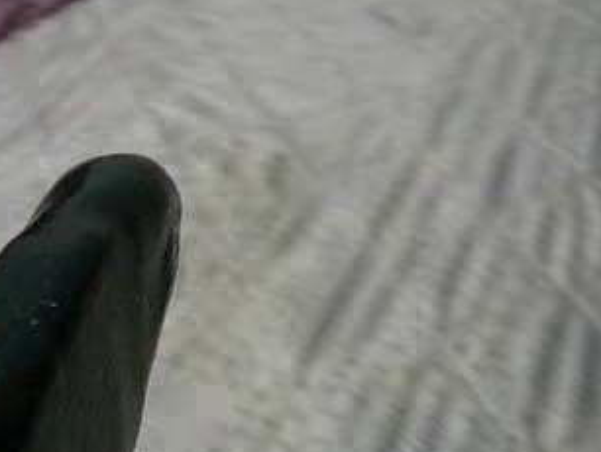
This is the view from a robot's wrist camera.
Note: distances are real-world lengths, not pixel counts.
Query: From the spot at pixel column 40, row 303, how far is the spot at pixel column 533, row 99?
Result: 70.5 cm.
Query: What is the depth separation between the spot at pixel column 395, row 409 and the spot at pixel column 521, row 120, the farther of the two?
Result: 22.8 cm.
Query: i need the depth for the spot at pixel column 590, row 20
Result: 83.4 cm.
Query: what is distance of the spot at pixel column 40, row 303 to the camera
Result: 6.9 cm.
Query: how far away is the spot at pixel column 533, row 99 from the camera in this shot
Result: 72.0 cm.
